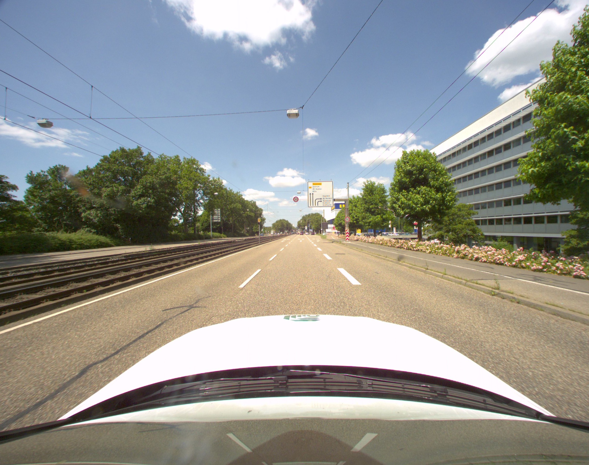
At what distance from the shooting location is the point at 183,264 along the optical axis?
1154 centimetres

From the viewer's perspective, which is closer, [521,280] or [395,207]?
[521,280]

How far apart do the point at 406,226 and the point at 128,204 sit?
32365 mm

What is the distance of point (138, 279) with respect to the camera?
7.02m

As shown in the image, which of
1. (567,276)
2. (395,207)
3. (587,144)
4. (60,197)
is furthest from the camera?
(60,197)

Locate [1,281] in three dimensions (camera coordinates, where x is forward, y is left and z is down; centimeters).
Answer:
(789, 1065, 179)

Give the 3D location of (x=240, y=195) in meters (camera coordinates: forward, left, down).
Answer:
(78.88, 20.74, -12.78)

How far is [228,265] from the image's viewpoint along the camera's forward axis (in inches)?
420

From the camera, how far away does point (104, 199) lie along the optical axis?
25.4m

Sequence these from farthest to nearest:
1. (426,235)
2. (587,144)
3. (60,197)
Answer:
(426,235) → (60,197) → (587,144)

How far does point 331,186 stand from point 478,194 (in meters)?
38.9

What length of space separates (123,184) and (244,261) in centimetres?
3087

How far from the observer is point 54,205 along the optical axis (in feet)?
84.4

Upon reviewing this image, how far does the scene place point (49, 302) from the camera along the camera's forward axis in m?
5.36

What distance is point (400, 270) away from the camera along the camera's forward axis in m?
9.05

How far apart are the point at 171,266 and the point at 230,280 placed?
520 cm

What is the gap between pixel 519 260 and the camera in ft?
26.9

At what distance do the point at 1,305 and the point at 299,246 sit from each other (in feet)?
68.4

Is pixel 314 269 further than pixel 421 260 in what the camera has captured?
No

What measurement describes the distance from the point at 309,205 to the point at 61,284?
24994 mm

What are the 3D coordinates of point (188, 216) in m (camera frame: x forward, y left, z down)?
(44.13, 22.11, -2.91)

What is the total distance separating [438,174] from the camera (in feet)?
54.0
